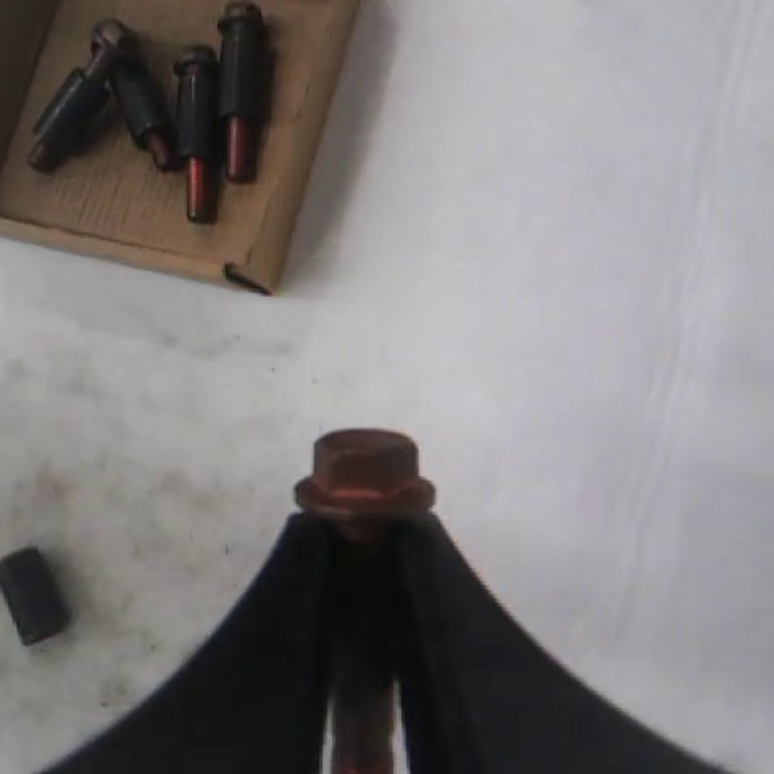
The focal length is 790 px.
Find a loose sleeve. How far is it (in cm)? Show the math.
Location: (33, 595)
Endpoints: (16, 553), (49, 637)
Size in the image = √((49 - 16)² + (637 - 553)²) = 90 px
True size ≈ 3.5 cm
Depth = focal length × true size / size in the image = 790 × 3.5 / 90 = 30.7 cm
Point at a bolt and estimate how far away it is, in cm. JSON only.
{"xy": [363, 471], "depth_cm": 10.5}
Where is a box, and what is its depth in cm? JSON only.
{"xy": [91, 242], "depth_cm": 29.7}
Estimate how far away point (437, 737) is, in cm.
7.8
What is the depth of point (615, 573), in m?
0.262
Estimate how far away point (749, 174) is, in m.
0.273
